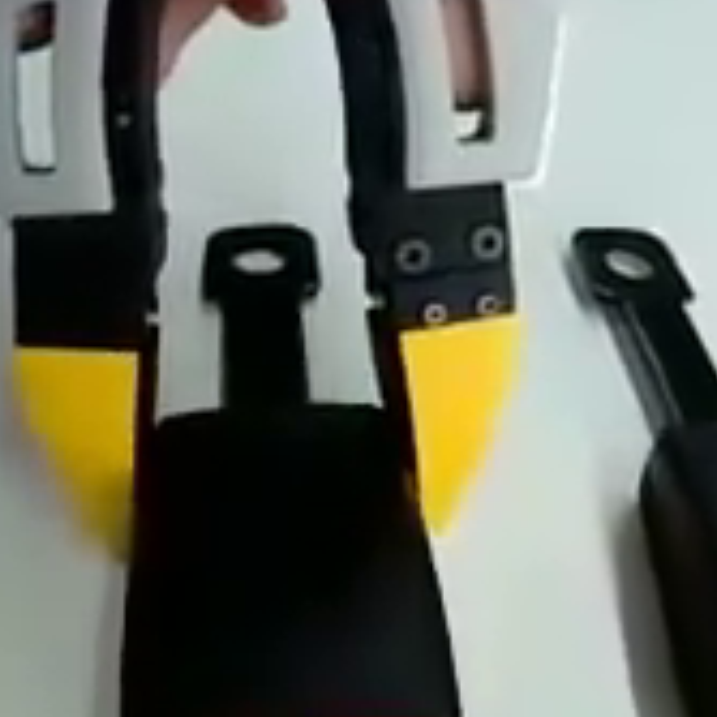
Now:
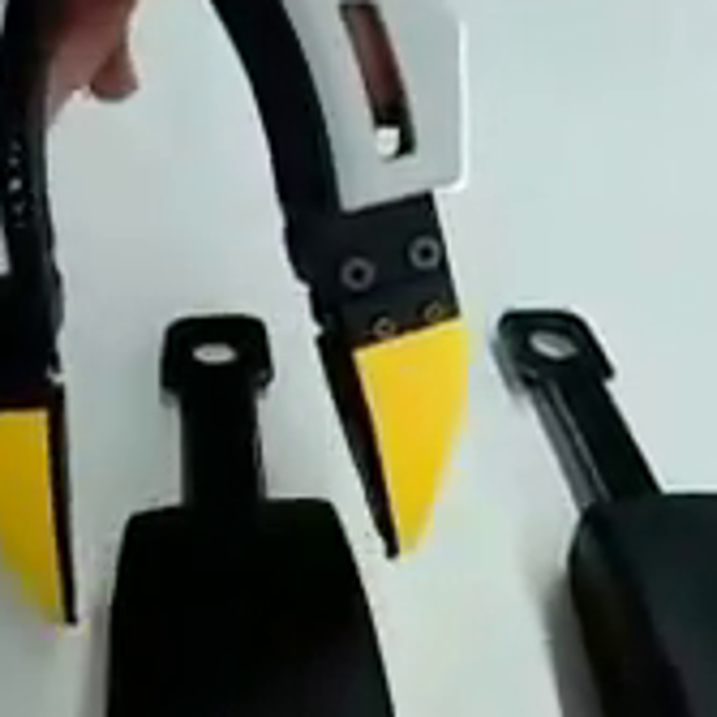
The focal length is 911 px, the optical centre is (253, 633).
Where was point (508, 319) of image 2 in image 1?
[583, 236]
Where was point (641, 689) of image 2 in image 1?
[715, 632]
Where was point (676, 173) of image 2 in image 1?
out of view
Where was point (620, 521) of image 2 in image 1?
[696, 450]
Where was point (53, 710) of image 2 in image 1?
[79, 626]
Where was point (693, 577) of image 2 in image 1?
out of view
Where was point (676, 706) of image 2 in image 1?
out of view
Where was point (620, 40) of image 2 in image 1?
out of view
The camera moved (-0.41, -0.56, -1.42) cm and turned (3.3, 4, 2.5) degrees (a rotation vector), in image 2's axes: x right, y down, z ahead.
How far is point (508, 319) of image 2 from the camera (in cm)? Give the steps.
Match in image 1: (583, 236)
Lens distortion: too large to triangulate
Estimated depth ≈ 24.9 cm
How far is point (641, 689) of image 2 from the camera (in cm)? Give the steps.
Match in image 1: (715, 632)
Lens distortion: too large to triangulate
Estimated depth ≈ 16.6 cm
